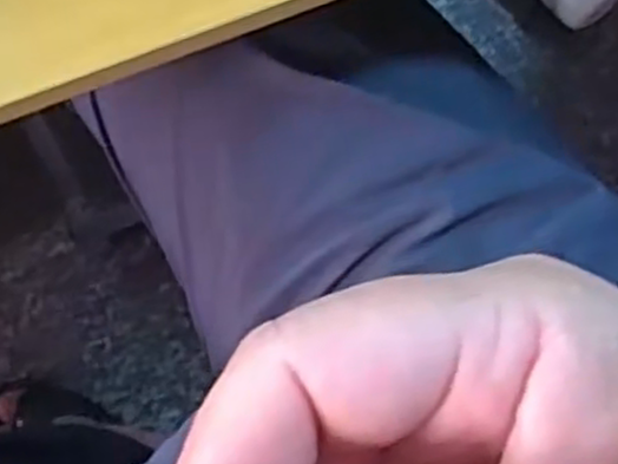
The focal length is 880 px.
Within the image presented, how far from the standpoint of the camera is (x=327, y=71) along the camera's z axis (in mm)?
321

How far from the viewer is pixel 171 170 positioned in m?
0.367

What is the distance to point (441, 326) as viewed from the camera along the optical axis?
118 millimetres

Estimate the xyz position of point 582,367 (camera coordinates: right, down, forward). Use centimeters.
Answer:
(3.5, 1.8, 11.7)

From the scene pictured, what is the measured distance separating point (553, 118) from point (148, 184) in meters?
0.580

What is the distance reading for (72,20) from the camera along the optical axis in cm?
28.8

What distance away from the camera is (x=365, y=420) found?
11.7 cm

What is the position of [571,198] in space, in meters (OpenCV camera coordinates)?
(0.092, -0.012, 0.315)

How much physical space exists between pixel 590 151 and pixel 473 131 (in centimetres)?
57.1

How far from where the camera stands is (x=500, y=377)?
0.118 meters

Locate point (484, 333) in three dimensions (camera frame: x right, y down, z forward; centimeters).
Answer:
(2.3, 1.3, 11.8)

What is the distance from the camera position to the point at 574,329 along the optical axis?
0.119 metres

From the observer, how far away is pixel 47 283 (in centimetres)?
81.3

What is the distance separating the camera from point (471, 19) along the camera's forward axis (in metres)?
0.901

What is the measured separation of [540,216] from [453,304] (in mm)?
201
